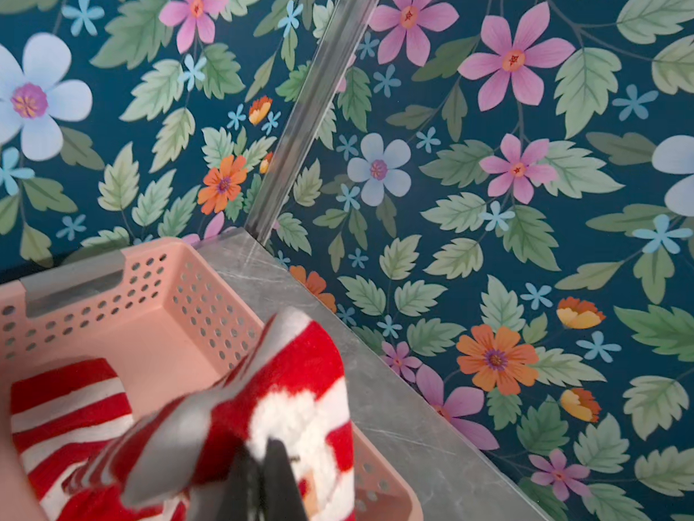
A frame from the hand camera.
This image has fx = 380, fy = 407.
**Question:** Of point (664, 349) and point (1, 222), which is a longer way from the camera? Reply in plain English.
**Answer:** I think point (664, 349).

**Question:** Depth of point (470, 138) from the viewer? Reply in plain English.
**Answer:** Roughly 469 mm from the viewpoint.

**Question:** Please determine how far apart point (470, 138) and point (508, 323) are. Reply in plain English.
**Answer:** About 214 mm, straight-line.

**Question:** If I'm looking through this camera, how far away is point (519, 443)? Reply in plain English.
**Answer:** Estimated at 559 mm.

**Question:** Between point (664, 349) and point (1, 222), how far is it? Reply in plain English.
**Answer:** 633 mm

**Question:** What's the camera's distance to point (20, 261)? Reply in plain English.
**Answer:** Approximately 290 mm.

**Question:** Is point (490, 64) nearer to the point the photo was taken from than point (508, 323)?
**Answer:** Yep

